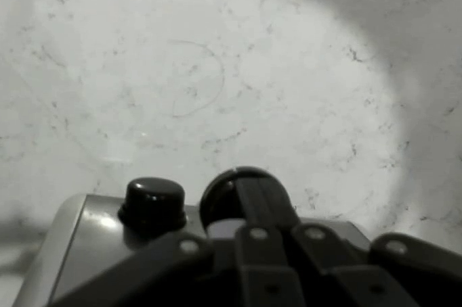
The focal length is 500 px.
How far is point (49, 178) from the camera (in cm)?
26.0
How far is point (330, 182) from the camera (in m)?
0.265
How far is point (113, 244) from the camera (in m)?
0.188
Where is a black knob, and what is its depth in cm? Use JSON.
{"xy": [156, 201], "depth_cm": 19.7}
